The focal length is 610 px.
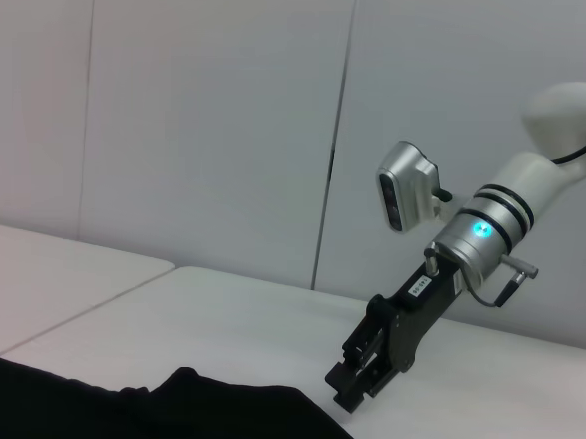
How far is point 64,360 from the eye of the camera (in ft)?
1.769

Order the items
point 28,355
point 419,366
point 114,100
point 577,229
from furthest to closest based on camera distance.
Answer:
1. point 114,100
2. point 577,229
3. point 419,366
4. point 28,355

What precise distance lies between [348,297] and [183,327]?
0.280 metres

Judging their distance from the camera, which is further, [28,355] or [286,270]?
[286,270]

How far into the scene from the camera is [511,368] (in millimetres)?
670

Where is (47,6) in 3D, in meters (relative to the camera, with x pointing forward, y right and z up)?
(0.887, -0.355, 0.309)

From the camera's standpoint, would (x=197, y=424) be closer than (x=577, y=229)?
Yes

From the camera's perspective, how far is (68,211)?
3.071ft

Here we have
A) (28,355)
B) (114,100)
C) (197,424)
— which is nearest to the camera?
(197,424)

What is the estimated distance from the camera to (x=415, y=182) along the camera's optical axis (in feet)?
1.854

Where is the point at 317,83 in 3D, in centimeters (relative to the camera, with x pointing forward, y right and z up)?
(81.6, 3.3, 18.1)

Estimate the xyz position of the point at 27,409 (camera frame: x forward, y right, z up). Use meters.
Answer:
(0.448, -0.196, -0.140)

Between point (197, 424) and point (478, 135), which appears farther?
point (478, 135)

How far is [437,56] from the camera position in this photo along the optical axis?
776 mm

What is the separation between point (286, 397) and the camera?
501 mm

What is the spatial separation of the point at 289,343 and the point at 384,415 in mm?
156

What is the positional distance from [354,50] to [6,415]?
58.5 cm

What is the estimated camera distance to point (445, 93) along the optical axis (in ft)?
2.561

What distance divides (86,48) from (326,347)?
55.9cm

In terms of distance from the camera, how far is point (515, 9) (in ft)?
2.448

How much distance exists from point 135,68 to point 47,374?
507 mm

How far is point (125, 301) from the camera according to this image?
0.709 metres

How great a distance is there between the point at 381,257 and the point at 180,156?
1.053 feet
